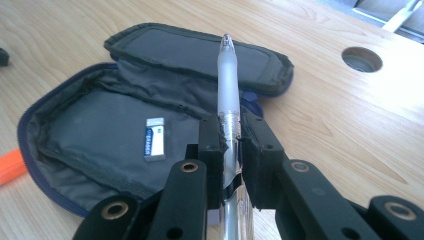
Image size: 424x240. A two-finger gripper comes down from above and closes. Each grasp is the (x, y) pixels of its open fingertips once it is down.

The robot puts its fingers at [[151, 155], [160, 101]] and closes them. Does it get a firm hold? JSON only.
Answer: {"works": false, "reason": "finger_hits_object"}

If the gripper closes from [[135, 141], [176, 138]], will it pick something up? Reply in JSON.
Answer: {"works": true}

